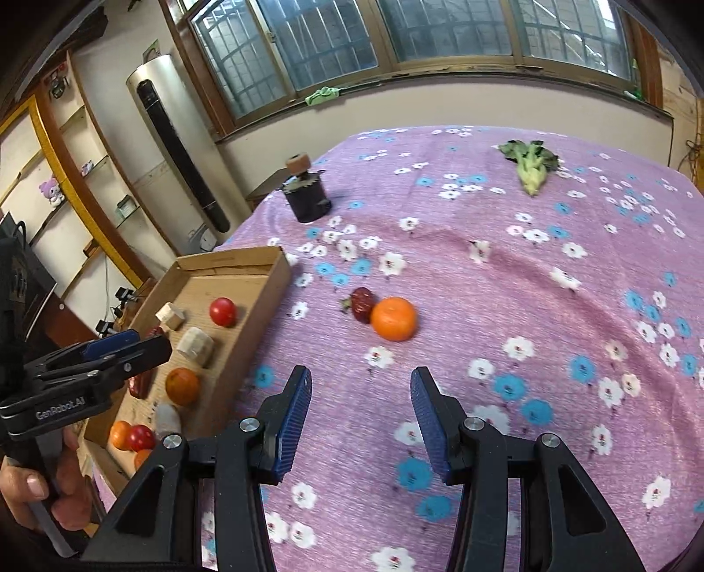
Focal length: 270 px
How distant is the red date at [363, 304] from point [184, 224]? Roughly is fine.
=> Approximately 214cm
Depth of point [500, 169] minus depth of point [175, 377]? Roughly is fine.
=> Approximately 13cm
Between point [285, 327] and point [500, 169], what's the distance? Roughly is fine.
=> Approximately 37cm
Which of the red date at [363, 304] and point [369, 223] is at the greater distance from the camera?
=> Point [369, 223]
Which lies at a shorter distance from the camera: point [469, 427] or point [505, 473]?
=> Point [505, 473]
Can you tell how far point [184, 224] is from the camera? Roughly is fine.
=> Approximately 174cm
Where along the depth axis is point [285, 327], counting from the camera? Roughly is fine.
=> Approximately 25cm
